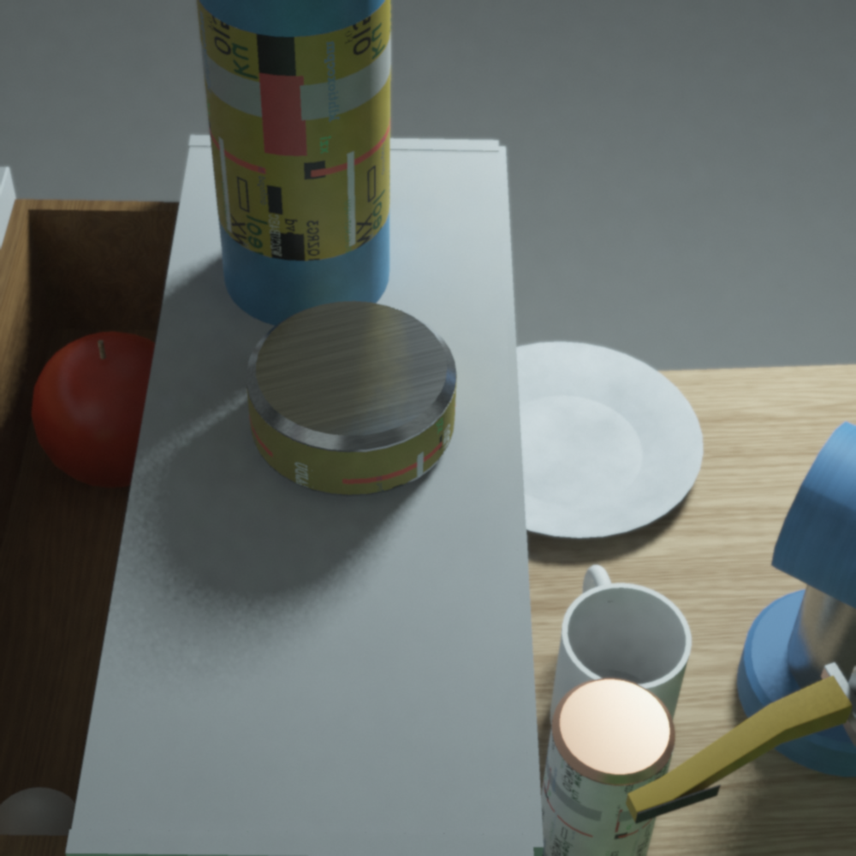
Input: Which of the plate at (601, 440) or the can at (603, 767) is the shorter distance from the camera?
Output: The can is nearer the lens.
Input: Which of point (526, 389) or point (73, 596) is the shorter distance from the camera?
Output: Point (73, 596) is nearer the lens.
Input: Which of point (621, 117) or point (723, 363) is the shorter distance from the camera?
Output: Point (723, 363) is nearer the lens.
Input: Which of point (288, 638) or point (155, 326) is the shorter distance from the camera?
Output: Point (288, 638) is nearer the lens.
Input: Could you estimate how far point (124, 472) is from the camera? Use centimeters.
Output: Depth: 74.2 centimetres.
